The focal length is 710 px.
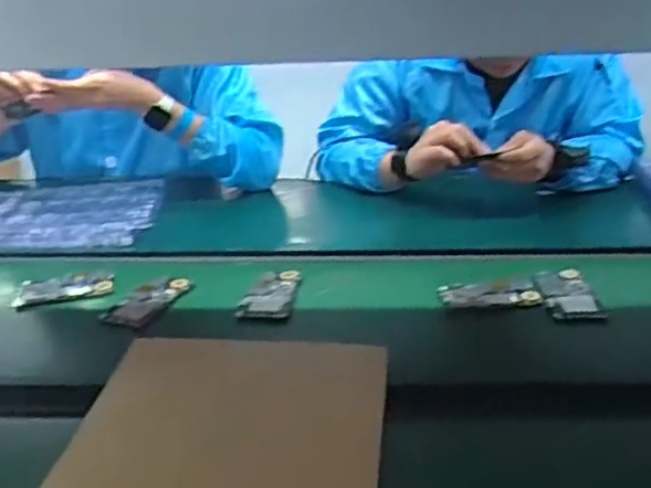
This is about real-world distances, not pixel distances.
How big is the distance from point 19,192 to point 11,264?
0.28 m

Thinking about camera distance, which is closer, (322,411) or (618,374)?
(322,411)

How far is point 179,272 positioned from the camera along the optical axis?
1012 mm

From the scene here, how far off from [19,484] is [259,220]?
780mm

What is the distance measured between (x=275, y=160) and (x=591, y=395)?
2.206 feet

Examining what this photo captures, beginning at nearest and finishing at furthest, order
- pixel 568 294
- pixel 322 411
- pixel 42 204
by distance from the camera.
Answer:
pixel 322 411
pixel 568 294
pixel 42 204

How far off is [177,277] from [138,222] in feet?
0.60

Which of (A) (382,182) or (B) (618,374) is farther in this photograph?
(A) (382,182)

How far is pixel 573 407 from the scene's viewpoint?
1.06 meters

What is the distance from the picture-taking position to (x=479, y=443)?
1.22m

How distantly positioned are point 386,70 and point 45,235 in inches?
25.95

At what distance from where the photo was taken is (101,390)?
0.76 m

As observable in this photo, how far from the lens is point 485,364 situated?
3.507ft

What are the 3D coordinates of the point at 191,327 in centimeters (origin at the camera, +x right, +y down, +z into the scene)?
(-16.8, 10.5, 90.3)

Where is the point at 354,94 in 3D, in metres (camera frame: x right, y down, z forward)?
(0.055, -0.285, 1.356)

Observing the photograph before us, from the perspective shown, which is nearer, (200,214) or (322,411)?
(322,411)

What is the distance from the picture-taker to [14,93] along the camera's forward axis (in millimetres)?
1097

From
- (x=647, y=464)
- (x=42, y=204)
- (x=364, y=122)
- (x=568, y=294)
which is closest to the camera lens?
(x=568, y=294)

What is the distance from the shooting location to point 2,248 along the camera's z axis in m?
1.09

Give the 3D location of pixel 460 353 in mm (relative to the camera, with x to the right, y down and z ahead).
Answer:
(208, 169, 1090)

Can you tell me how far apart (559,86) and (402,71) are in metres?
0.29

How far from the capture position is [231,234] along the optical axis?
1.47m

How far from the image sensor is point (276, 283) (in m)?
0.97
